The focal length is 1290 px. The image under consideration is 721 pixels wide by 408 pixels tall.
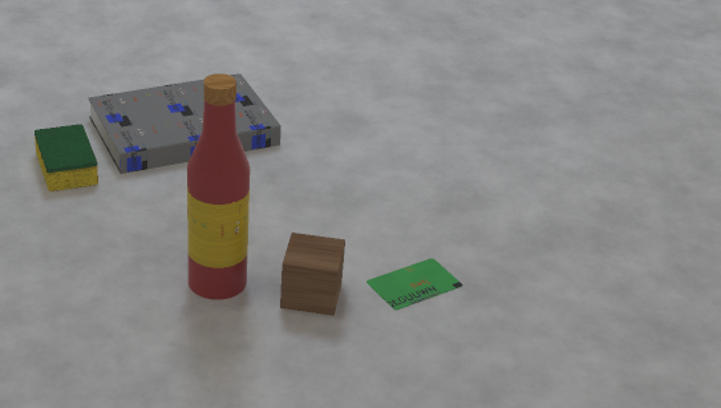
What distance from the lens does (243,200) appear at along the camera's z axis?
48.57 inches

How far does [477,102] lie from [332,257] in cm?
46.1

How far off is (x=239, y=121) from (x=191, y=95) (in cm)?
8.4

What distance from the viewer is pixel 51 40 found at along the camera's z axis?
5.618 feet

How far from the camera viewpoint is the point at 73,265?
1313 millimetres

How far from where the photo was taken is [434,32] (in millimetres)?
1810

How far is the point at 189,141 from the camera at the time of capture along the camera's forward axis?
1.476m

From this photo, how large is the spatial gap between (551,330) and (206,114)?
402 millimetres

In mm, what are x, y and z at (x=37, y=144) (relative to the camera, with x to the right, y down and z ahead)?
(-365, -68, 1448)

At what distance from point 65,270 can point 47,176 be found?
15.0 cm

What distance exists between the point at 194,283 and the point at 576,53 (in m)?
0.738

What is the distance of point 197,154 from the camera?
3.969 feet

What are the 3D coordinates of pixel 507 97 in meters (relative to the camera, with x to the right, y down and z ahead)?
(0.188, -0.136, 1.670)

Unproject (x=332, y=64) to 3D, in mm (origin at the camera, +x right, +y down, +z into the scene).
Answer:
(-37, -184, 1711)

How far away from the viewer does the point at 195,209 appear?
4.040 feet

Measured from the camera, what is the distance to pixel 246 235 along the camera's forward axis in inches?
49.83

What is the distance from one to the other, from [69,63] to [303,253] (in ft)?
1.839

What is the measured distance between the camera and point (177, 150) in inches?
58.07
